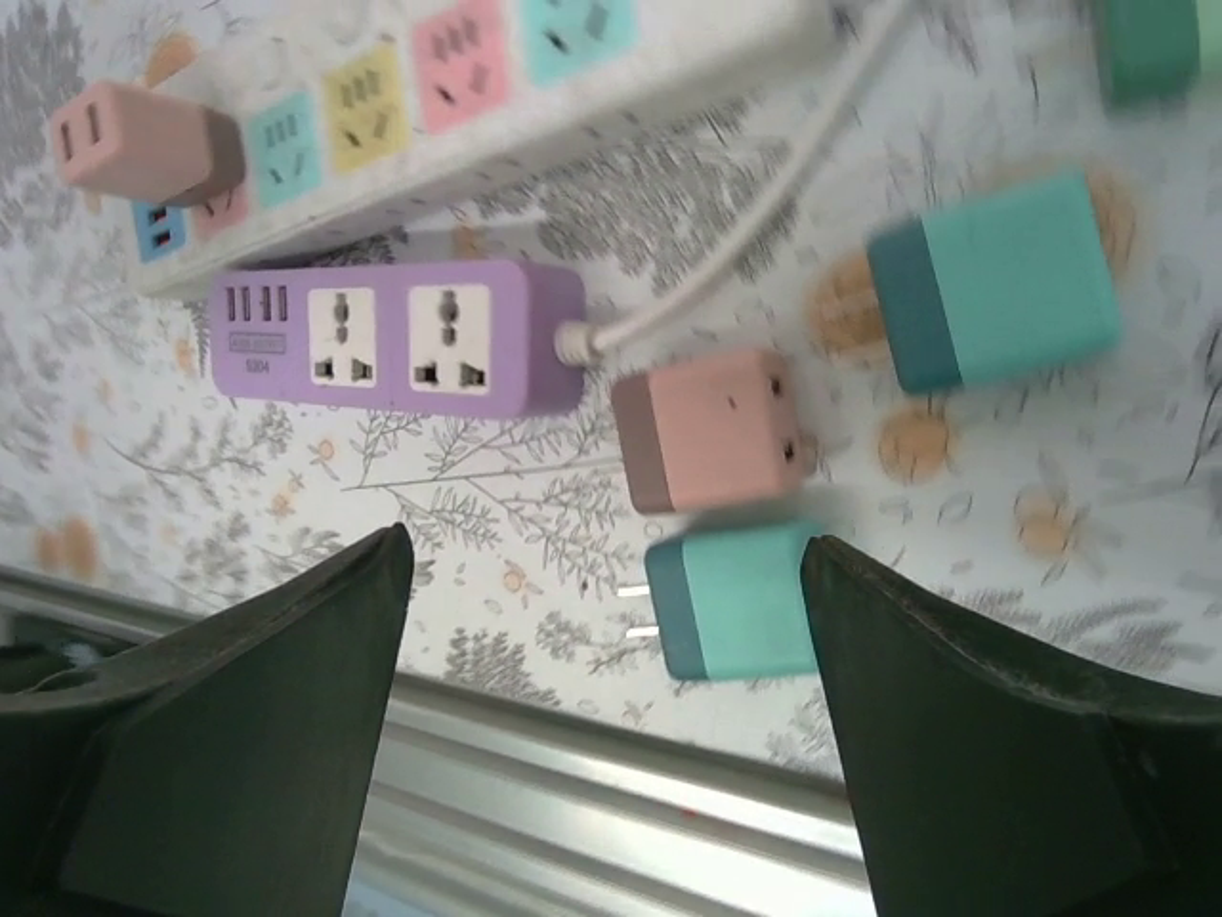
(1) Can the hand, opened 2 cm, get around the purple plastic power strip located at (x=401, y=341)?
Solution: No
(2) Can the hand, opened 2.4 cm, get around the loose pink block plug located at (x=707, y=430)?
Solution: No
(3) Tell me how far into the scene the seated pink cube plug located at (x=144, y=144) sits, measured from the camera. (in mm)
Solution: 247 mm
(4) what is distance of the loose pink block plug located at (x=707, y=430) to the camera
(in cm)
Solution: 20.0 cm
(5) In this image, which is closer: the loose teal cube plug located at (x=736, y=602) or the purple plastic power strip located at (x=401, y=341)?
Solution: The loose teal cube plug
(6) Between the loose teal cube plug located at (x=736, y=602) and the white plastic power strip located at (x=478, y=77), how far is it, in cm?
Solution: 16.9 cm
